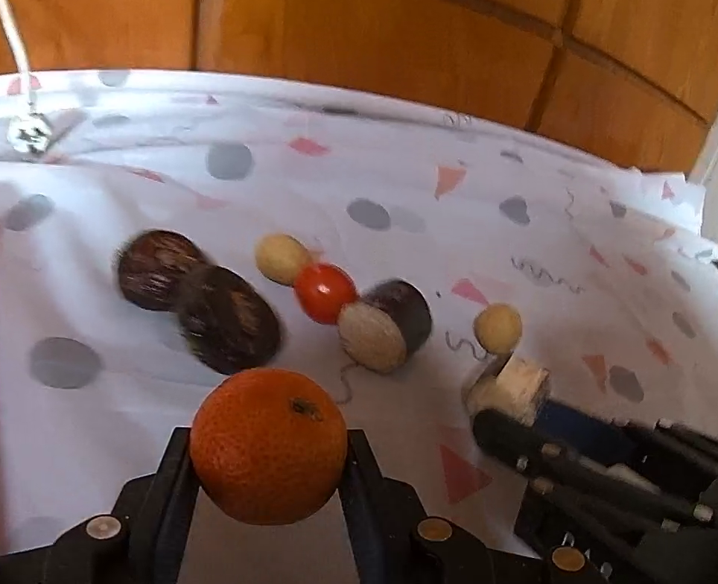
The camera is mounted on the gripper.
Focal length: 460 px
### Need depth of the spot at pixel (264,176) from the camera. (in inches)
11.7in.

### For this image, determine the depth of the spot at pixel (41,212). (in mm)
209mm.

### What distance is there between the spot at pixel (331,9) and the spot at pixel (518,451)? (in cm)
40.7cm.

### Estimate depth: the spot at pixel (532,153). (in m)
0.496m.

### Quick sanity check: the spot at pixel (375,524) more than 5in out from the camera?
No.

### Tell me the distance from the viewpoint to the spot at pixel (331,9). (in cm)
38.3cm.

